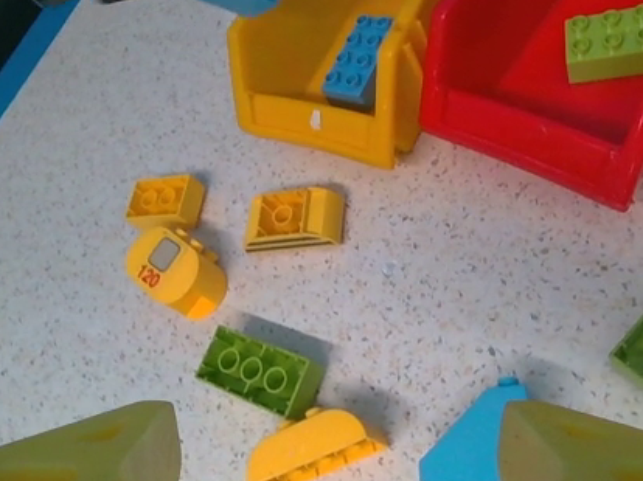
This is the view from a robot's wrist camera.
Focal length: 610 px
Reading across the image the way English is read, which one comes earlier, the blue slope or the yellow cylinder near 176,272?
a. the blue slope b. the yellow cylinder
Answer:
b
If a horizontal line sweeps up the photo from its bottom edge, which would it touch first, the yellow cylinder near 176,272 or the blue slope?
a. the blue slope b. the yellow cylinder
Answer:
a
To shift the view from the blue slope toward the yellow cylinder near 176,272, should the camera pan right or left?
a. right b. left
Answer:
b
